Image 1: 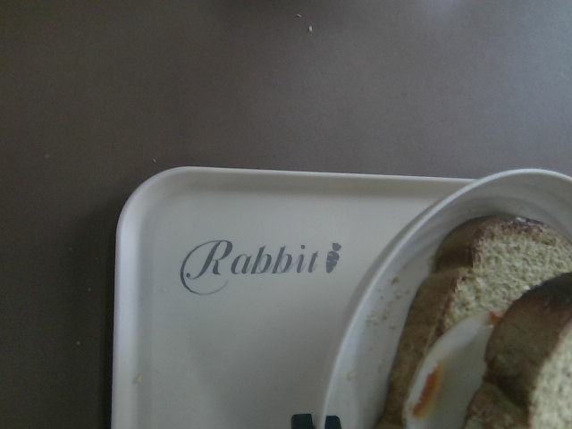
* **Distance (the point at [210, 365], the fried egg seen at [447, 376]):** 12 centimetres
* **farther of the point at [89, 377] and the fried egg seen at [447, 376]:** the point at [89, 377]
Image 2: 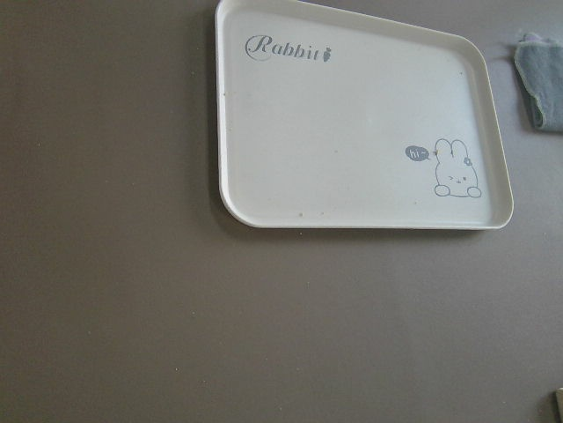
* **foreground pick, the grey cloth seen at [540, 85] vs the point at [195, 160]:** the point at [195, 160]
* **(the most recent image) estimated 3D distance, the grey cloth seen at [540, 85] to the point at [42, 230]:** 55 centimetres
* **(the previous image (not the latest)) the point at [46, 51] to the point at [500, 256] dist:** 24 centimetres
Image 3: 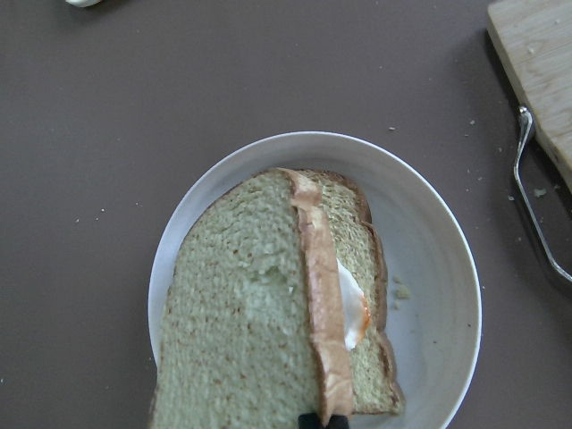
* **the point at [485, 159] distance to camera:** 23 centimetres
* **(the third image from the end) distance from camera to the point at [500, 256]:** 17 centimetres
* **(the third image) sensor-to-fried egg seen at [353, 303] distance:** 19 centimetres
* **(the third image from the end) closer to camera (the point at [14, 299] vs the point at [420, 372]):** the point at [420, 372]
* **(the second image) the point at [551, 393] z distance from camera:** 40 centimetres
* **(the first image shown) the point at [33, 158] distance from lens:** 21 centimetres
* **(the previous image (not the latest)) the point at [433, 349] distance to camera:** 36 centimetres
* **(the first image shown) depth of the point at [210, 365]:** 22 centimetres
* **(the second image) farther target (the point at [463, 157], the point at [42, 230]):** the point at [463, 157]
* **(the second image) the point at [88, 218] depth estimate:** 29 centimetres
